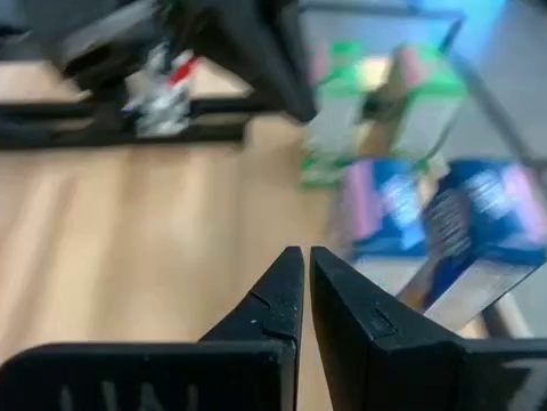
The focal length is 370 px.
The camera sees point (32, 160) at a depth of 0.448 m.
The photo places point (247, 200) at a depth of 0.373 m.
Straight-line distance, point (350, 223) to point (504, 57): 2.514 m.
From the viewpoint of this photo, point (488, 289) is 0.242 m away.
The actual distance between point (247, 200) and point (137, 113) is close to 0.199 m.
